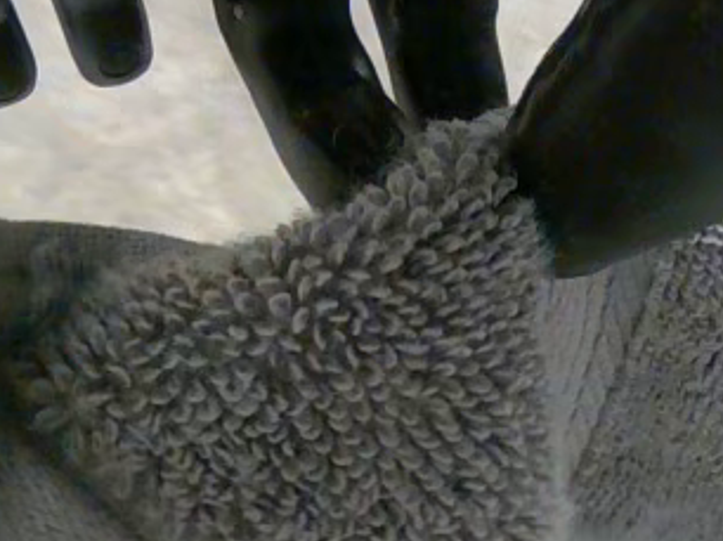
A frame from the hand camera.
* **the surface at column 530, row 22 z distance from camera:** 34.0 inches
* **distance the surface at column 147, row 220 to the surface at column 142, row 105:** 3.4 inches
* **camera-to-surface at column 147, row 220 distance:** 28.6 inches
* **the surface at column 142, row 105 camera depth:** 28.4 inches
* **camera-to-surface at column 142, row 201 distance:** 28.5 inches
* **viewer distance to the surface at column 83, row 213:** 27.7 inches
* **Distance (the surface at column 140, row 218, the surface at column 46, row 24):** 6.0 inches
